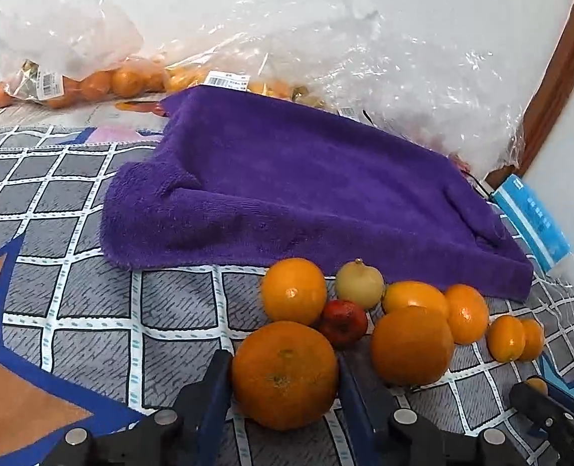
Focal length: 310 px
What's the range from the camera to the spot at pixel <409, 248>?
about 7 inches
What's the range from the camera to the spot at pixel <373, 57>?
about 14 inches
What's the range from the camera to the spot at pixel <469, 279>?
about 8 inches
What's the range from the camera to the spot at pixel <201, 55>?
about 13 inches
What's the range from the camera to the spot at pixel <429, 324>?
about 5 inches
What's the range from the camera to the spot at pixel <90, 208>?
about 6 inches
